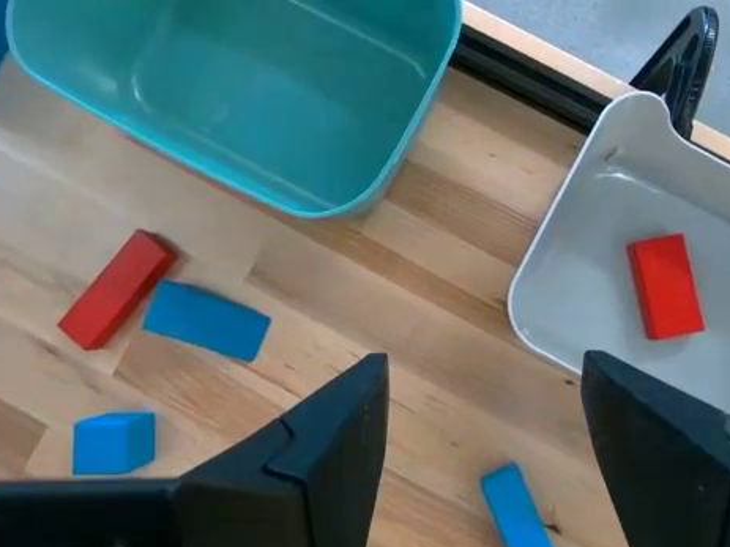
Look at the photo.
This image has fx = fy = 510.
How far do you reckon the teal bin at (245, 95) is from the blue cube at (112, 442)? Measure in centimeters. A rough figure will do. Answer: ~22 cm.
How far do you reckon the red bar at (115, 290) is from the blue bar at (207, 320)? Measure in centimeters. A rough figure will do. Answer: ~6 cm.
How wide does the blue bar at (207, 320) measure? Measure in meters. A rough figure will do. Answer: ~0.03 m.
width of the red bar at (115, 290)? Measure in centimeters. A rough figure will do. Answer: ~3 cm.
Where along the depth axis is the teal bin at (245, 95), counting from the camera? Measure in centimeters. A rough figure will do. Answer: ~33 cm.
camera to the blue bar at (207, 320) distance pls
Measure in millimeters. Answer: ~306 mm.
